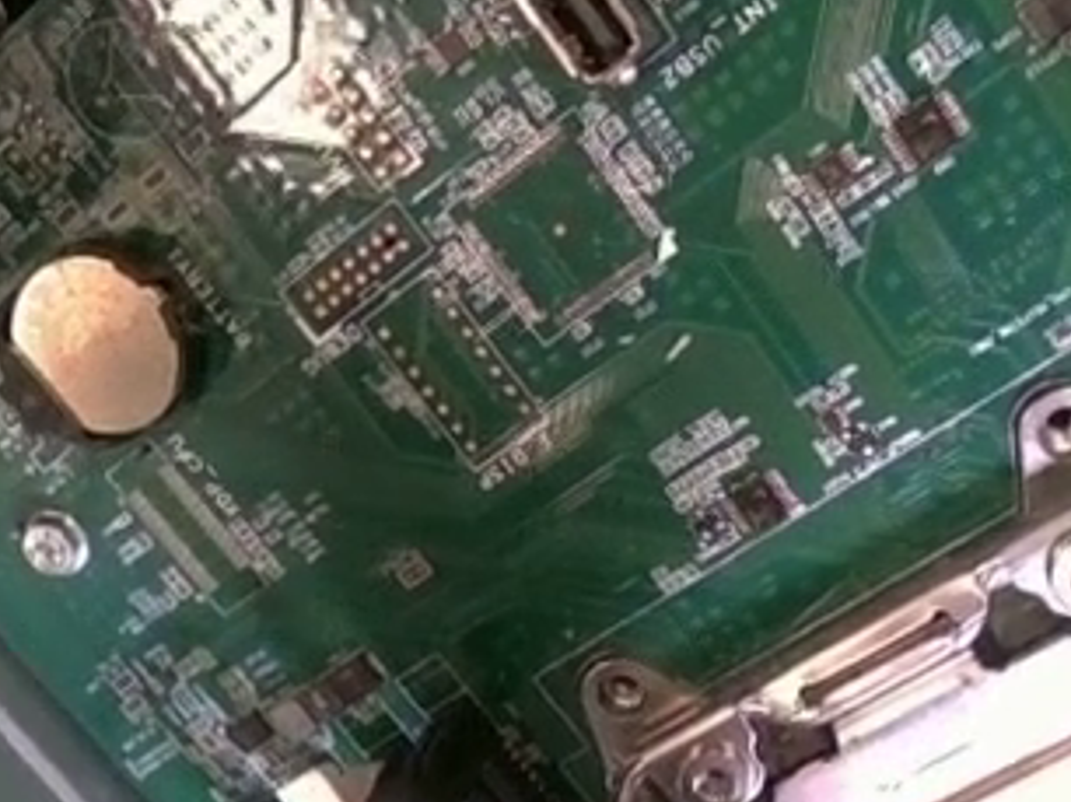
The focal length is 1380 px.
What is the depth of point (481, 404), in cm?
14.8
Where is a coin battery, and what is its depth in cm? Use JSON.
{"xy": [99, 341], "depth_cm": 14.8}
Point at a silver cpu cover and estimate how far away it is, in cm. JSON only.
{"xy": [918, 716], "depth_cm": 14.4}
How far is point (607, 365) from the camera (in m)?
0.14
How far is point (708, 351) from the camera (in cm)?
14.1
